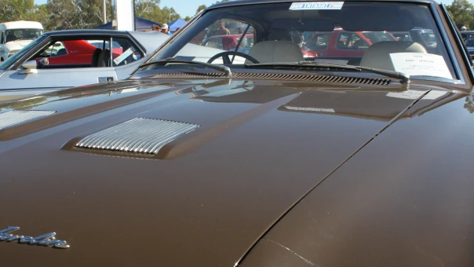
- Guess how far the windshield wiper at (x=335, y=65) is from the lens.
- Roughly 3.47 meters.
- Distance of the white information card on dashboard at (x=421, y=64) relative to the windshield wiper at (x=335, y=65)?
- Around 0.36 meters.
- Estimate the physical length of the white information card on dashboard from the picture.
- I make the white information card on dashboard about 0.27 meters.
